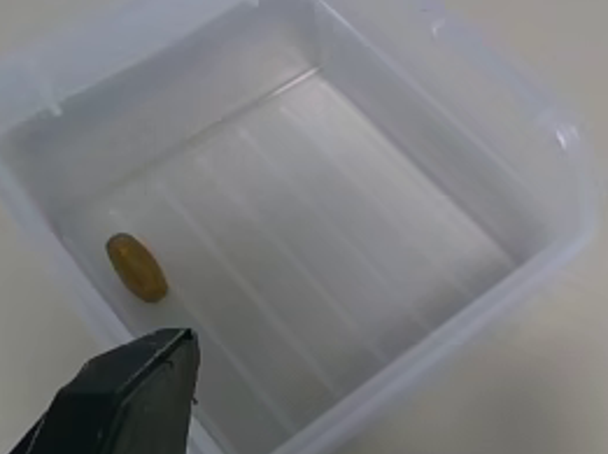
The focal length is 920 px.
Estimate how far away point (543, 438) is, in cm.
21.0
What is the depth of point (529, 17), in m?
0.28
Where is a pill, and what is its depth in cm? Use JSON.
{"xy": [131, 259], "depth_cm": 22.6}
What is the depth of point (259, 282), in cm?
23.4
